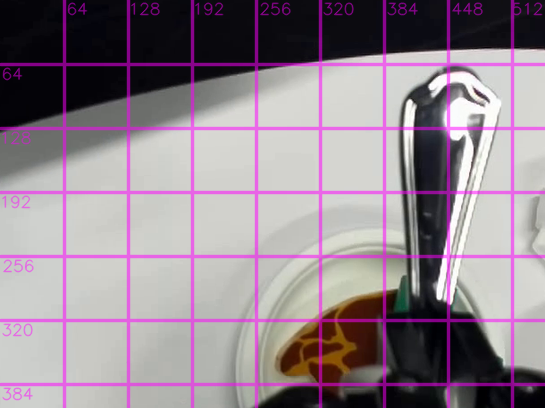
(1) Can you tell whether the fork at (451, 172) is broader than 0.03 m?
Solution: no
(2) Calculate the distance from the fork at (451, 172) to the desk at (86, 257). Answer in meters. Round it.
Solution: 0.23
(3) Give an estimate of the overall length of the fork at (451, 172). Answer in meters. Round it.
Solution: 0.05
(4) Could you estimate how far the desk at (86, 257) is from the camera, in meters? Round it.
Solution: 0.33
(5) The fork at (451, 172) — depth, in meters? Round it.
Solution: 0.16
